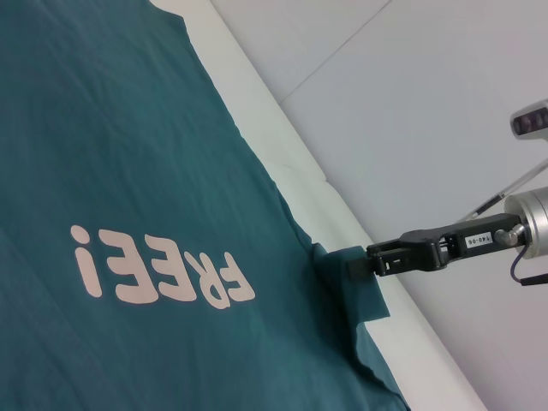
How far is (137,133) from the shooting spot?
0.451 meters

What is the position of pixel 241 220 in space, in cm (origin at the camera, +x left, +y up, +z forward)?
(2.6, -1.1, 50.6)

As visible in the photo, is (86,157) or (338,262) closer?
(86,157)

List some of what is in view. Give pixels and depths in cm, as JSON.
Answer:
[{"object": "cloth", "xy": [365, 300], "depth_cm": 50.4}]

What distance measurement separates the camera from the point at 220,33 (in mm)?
949

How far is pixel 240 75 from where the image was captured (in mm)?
872

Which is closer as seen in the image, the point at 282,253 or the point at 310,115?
the point at 282,253

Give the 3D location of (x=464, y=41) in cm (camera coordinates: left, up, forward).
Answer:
(-29.7, 25.5, 80.0)

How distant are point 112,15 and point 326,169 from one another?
1.492 feet

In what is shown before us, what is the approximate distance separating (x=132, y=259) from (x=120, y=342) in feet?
0.219

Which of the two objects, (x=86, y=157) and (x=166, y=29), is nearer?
(x=86, y=157)

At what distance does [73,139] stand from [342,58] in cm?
63.2

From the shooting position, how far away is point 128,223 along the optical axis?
0.358 m

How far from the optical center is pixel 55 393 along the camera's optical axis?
0.758ft

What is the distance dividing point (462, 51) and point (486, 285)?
0.354 m

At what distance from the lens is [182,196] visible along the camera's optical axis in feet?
1.453

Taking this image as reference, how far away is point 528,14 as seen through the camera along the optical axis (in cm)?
75.7

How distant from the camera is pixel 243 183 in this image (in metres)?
0.565
